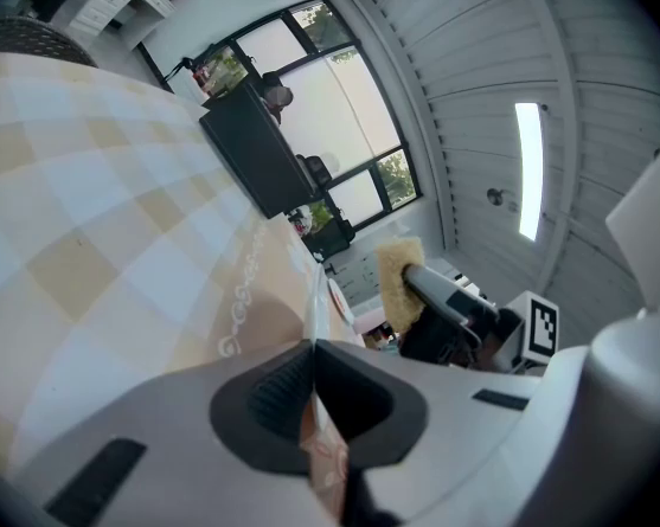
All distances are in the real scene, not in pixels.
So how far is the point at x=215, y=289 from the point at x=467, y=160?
2.97 m

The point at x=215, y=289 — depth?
0.11 m

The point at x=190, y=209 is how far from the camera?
0.12 m

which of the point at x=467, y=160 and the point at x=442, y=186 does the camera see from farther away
the point at x=442, y=186

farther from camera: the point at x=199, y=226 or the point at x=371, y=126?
the point at x=371, y=126

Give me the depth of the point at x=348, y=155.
2.38 m

